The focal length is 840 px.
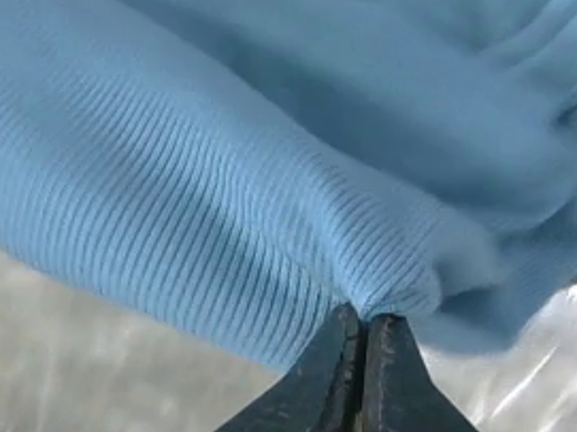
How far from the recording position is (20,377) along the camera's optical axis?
37.2 cm

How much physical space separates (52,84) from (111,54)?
0.013 meters

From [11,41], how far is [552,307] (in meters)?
0.161

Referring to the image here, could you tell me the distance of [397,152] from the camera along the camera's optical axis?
0.753ft

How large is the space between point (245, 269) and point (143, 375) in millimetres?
189

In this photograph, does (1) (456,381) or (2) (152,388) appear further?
(2) (152,388)

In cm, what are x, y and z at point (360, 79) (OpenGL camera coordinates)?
(2.1, 3.8, -23.7)

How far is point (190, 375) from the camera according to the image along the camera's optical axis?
1.056 ft

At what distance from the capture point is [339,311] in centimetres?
14.2

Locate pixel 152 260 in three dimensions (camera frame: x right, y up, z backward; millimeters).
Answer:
(-25, -9, -164)

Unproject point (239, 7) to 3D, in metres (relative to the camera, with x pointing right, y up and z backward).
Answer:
(-0.014, 0.062, -0.252)

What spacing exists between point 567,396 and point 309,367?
6.20 inches

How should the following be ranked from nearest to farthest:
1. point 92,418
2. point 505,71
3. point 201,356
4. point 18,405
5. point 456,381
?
point 505,71 → point 456,381 → point 201,356 → point 92,418 → point 18,405

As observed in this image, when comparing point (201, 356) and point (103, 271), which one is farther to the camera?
point (201, 356)

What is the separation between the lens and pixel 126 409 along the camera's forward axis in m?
0.342

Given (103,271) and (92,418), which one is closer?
(103,271)

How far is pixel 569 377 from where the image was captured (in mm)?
243

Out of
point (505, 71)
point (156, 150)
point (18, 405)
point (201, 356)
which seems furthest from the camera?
point (18, 405)

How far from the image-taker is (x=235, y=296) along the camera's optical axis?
0.526 feet

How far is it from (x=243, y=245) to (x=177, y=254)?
0.013 metres

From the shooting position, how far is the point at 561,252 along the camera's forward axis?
23.1 centimetres

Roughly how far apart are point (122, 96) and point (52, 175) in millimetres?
21

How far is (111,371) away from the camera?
343 millimetres
